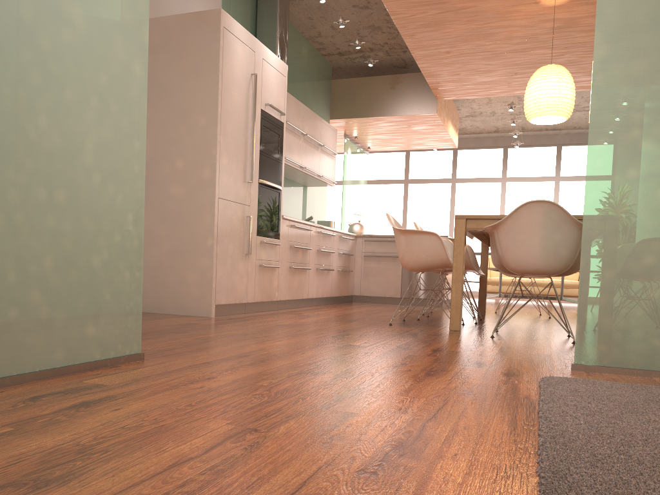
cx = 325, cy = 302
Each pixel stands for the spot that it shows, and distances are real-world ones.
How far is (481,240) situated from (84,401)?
4.13 metres

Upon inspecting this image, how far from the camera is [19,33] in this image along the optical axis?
5.35ft

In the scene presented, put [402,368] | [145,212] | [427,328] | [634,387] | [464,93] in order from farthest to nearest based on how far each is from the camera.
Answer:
[464,93], [145,212], [427,328], [402,368], [634,387]

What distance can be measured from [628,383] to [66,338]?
1.93 meters

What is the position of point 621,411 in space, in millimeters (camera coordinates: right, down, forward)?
(804, 296, 1550)

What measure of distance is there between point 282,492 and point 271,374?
1.09 meters

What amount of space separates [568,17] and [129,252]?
16.1 feet

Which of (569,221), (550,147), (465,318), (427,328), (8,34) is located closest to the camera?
(8,34)

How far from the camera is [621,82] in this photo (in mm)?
2305

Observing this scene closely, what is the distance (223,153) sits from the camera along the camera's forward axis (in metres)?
4.31

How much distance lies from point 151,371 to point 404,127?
744 centimetres

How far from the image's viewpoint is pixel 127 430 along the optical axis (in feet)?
4.12

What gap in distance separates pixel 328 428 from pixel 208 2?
5115 millimetres

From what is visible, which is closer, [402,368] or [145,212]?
[402,368]

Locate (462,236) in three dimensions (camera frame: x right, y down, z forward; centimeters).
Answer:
(95, -46, 396)

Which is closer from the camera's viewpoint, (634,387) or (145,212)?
(634,387)

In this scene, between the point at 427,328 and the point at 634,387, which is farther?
the point at 427,328

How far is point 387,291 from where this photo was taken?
24.3 ft

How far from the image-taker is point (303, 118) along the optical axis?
6.50 m

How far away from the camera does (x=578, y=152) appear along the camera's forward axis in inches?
441

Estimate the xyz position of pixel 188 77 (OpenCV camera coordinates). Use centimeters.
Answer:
(-103, -170, 429)

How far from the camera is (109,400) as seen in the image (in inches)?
60.2

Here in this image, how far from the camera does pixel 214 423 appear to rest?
1348 mm
